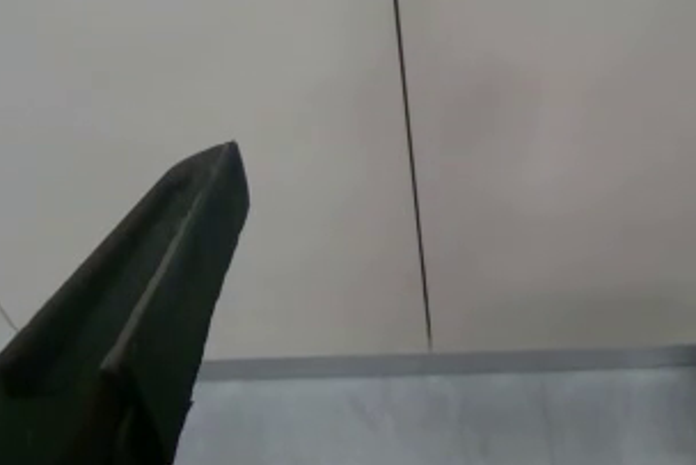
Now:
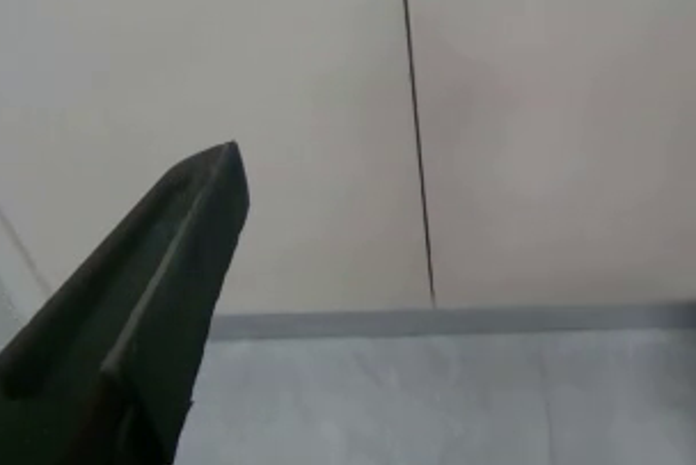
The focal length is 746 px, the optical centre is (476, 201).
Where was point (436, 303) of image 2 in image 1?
[432, 346]
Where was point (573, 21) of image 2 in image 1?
[582, 60]
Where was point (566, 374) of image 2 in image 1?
[571, 416]
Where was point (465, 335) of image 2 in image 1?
[465, 373]
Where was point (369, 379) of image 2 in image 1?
[364, 421]
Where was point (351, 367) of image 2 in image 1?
[344, 409]
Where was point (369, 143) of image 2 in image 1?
[361, 186]
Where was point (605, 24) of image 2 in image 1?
[616, 62]
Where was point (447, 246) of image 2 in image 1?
[445, 289]
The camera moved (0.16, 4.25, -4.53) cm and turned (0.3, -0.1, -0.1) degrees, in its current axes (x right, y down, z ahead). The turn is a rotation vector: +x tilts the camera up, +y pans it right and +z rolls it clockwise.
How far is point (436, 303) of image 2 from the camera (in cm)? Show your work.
In image 1: (432, 346)
Lens distortion: small
Without the rotation = (432, 346) rotated by (-0.3, 0.1, 0.1) degrees = (433, 350)
Parallax in y = 350 - 303 = 47 px
Pixels from centre = 350 - 201 = 149 px
Depth = (focal length × move down - pixels from centre × move ahead) / parallax = (746 × 4.25 - 149 × (-4.53)) / 47 = (3170.5 - (-674.97)) / 47 = 3845.47 / 47 = 81.8 cm
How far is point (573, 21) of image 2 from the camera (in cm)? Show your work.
In image 1: (582, 60)
Lens distortion: small
Without the rotation = (582, 60) rotated by (-0.3, 0.1, 0.1) degrees = (583, 64)
Parallax in y = 64 - 21 = 43 px
Pixels from centre = 64 - 201 = -137 px
Depth = (focal length × move down - pixels from centre × move ahead) / parallax = (746 × 4.25 - (-137) × (-4.53)) / 43 = (3170.5 - 620.61) / 43 = 2549.89 / 43 = 59.3 cm
